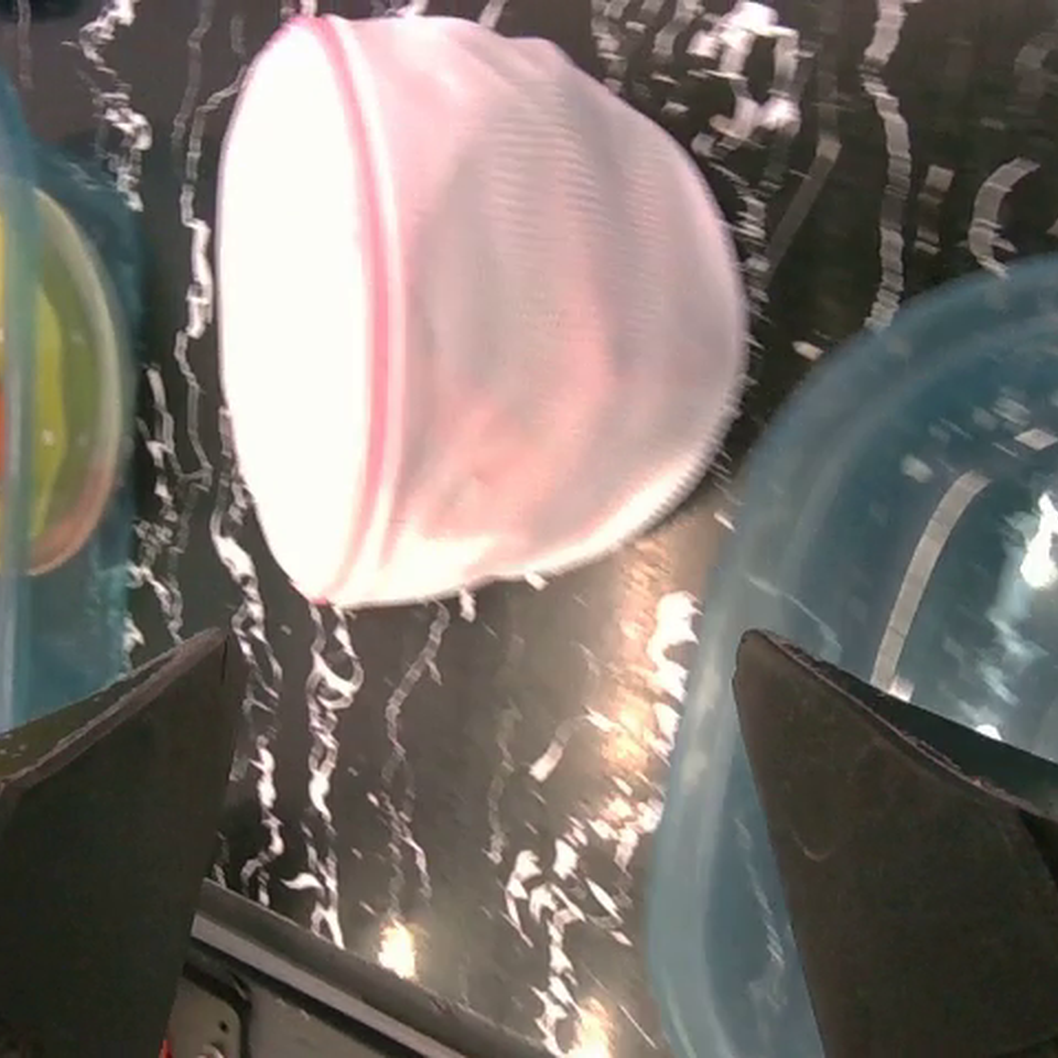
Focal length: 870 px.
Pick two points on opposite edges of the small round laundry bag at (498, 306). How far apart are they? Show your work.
Physical span ≈ 15.2 cm
Endpoints: (219, 315), (741, 299)
Apparent span = √((741 − 219)² + (315 − 299)²) = 522 px
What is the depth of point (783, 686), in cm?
12.5
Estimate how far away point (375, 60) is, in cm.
19.5
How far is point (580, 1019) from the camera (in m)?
0.343
